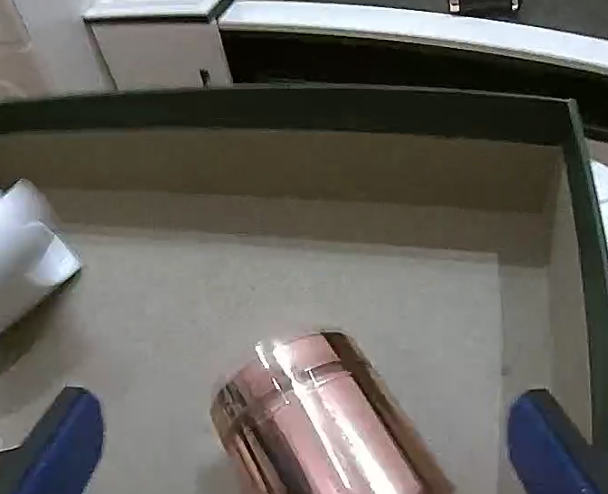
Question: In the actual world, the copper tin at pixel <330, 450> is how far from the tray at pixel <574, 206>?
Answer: Estimated: 101 millimeters.

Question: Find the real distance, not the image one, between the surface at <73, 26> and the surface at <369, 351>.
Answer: Somewhere around 1043 millimeters.

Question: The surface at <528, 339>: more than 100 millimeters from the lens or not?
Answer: yes

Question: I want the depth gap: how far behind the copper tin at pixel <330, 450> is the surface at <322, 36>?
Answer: The surface at <322, 36> sits 762 millimeters further back.

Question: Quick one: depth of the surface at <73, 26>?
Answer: About 978 millimeters.

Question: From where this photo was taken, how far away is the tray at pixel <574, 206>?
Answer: Maybe 153 millimeters.

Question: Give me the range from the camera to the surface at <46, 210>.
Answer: Approximately 238 millimeters.

